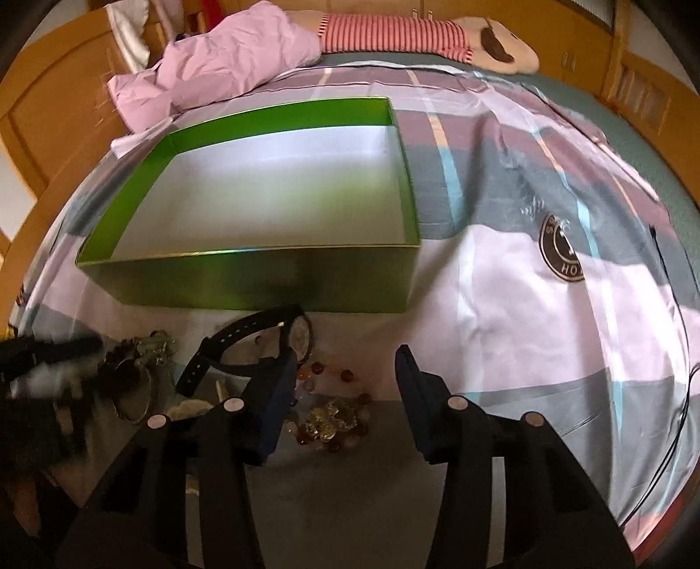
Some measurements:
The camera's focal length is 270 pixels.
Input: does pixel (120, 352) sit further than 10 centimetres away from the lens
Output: Yes
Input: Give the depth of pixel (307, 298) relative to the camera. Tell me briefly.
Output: About 17.1 centimetres.
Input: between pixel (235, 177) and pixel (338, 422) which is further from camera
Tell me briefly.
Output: Looks like pixel (235, 177).
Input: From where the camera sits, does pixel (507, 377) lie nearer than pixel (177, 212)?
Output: Yes
